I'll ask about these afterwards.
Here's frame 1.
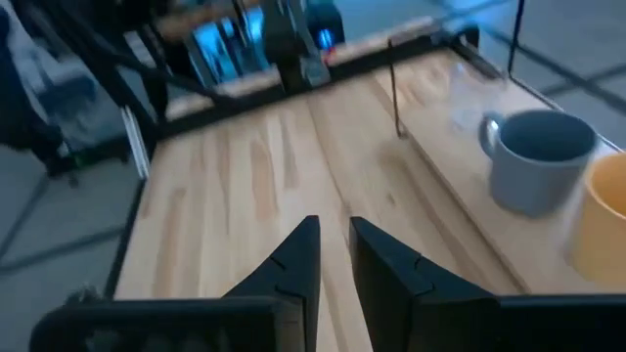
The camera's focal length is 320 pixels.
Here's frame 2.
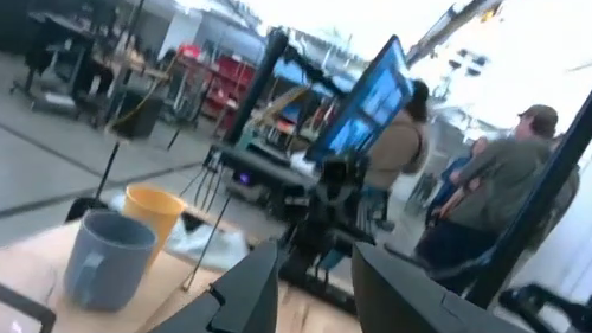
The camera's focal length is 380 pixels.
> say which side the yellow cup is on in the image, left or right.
Left.
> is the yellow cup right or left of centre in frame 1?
Right.
